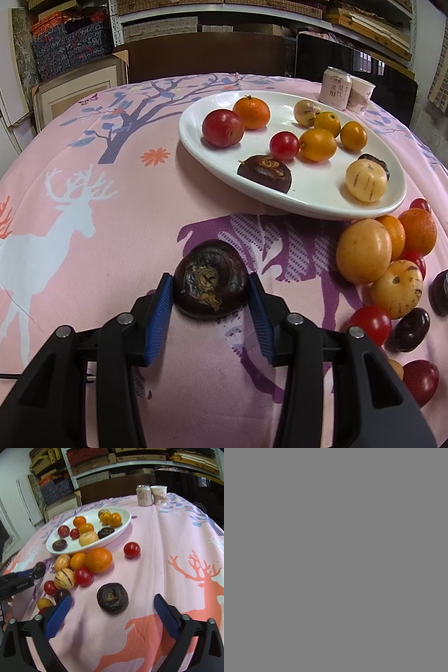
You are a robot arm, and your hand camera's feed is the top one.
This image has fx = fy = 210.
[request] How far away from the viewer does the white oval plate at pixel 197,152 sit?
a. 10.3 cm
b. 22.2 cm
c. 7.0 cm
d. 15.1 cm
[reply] d
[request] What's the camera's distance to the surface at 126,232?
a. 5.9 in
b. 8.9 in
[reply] a
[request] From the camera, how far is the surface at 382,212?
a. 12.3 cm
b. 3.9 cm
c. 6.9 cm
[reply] a
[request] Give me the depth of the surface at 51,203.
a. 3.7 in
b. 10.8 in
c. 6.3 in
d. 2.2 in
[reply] c
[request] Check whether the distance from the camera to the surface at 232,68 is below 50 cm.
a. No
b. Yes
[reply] a
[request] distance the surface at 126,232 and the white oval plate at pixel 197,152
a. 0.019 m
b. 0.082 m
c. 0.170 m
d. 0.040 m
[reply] b
